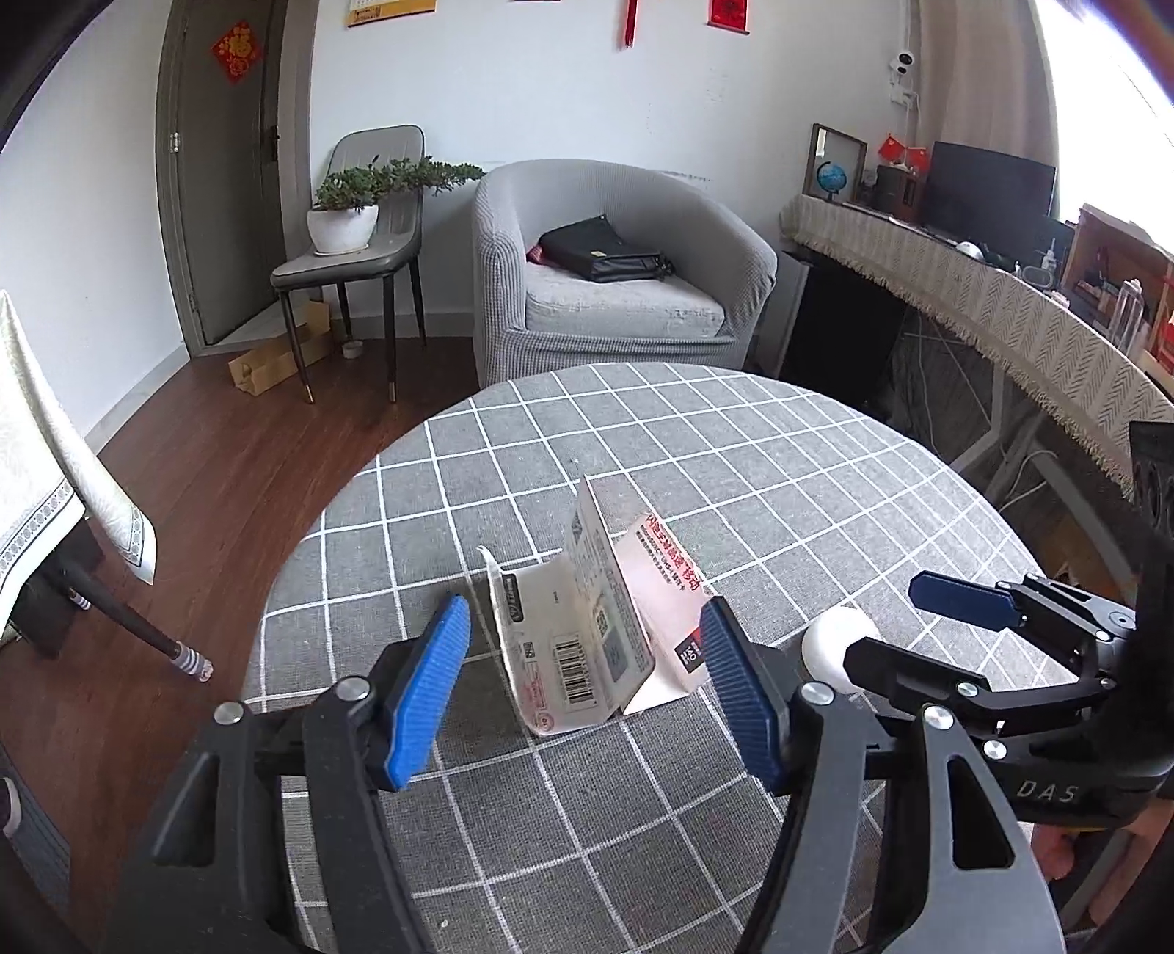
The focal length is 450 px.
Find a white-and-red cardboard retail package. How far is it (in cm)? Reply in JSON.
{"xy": [596, 627], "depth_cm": 14.9}
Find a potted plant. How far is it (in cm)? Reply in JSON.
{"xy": [344, 213], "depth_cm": 94.8}
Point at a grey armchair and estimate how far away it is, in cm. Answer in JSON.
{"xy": [536, 316], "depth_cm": 91.5}
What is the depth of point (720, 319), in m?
1.01
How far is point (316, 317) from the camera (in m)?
1.37
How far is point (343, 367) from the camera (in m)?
1.39
